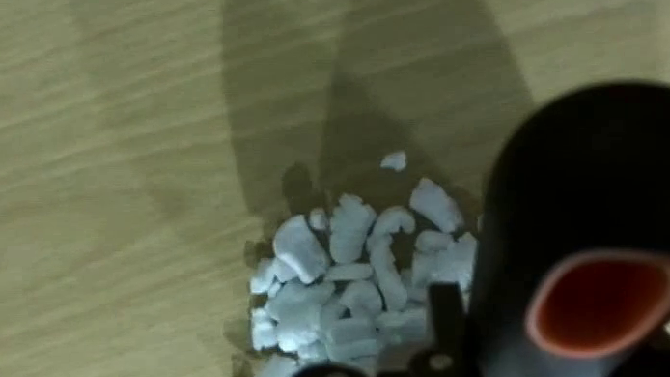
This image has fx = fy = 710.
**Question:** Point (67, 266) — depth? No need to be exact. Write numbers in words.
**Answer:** Thirty-six centimetres.

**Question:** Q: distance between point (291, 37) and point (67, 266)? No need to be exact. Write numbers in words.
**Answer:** Sixteen centimetres.

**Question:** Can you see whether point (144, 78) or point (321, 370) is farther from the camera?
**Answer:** Point (144, 78).

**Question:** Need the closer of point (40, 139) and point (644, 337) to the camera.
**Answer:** Point (644, 337).

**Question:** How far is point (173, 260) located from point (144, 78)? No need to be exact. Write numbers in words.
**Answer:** Nine centimetres.

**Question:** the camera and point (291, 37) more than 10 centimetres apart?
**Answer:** Yep.

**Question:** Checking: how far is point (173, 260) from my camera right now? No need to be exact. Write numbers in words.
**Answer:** Thirty-five centimetres.

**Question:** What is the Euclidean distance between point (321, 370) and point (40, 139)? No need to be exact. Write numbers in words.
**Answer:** Twenty-eight centimetres.

